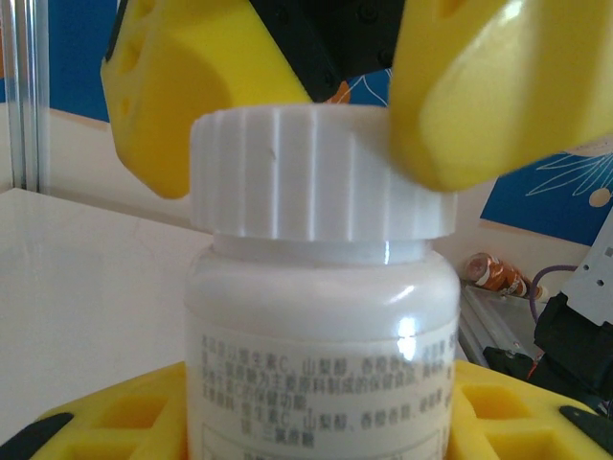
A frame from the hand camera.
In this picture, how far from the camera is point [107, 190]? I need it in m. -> 0.654m
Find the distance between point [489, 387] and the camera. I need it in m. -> 0.076m
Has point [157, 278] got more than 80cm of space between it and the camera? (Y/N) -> N
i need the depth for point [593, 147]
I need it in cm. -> 61.5cm
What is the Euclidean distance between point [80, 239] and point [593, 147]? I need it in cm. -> 80.4cm
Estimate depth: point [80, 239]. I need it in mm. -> 515mm
